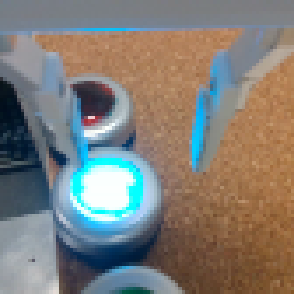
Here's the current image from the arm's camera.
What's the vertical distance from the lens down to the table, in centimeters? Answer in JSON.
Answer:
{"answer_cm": 22.4}
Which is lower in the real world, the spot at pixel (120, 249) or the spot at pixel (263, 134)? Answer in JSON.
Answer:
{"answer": "spot at pixel (263, 134)"}
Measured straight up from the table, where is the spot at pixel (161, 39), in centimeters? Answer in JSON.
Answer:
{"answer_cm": 0.0}
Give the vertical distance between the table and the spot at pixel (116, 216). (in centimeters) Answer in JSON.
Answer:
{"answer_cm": 4.0}
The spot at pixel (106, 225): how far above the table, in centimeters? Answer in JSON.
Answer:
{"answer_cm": 3.8}
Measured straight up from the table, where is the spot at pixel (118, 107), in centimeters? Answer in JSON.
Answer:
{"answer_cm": 3.9}
